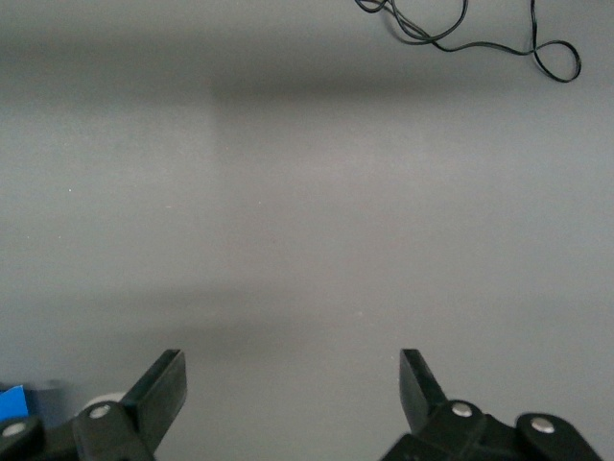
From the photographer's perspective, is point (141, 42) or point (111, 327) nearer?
point (141, 42)

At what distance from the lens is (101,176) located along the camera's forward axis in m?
0.526

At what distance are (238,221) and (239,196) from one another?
1.42 inches

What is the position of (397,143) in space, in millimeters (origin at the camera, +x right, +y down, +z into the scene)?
(127, -127, 535)

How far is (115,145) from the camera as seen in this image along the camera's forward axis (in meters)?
0.522

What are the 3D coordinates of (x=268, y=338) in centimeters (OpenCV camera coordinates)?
(-6.2, 16.1, 56.0)

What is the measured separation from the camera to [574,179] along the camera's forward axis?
54.8 centimetres

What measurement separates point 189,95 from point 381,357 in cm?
47.8

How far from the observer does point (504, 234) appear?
55.5 cm

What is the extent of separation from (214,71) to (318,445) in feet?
1.913

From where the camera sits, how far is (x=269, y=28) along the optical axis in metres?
0.512

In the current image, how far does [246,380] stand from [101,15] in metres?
0.559

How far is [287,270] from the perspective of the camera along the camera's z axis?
1.803ft

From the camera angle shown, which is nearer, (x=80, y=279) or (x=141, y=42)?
(x=141, y=42)

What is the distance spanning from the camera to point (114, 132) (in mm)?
520

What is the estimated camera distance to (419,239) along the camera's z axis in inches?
21.69

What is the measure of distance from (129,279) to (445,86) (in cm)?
53.7

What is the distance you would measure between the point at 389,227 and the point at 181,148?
320mm

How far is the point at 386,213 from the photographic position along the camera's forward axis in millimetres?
545

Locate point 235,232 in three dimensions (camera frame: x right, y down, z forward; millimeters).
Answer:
(-108, 1, 541)
